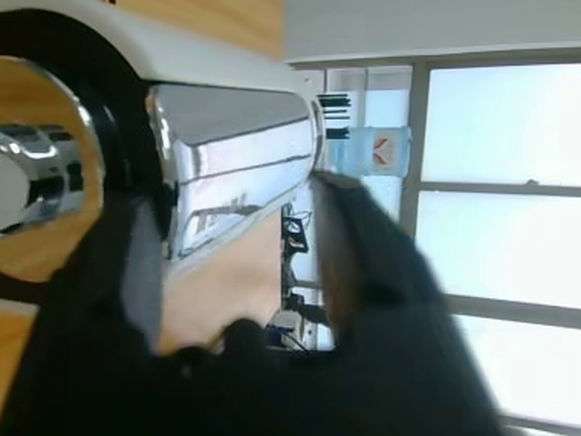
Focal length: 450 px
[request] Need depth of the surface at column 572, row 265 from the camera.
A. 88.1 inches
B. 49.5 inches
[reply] A.
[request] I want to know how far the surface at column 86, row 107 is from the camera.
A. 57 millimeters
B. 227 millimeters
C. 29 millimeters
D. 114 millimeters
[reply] D.
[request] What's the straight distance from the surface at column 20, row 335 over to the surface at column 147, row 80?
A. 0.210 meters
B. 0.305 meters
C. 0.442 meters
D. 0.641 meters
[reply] B.
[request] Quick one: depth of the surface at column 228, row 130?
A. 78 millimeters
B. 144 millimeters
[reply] B.
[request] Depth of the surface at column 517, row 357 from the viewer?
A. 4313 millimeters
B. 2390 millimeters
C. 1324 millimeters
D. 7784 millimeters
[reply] B.
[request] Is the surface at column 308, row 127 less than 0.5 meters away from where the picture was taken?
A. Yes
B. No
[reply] A.
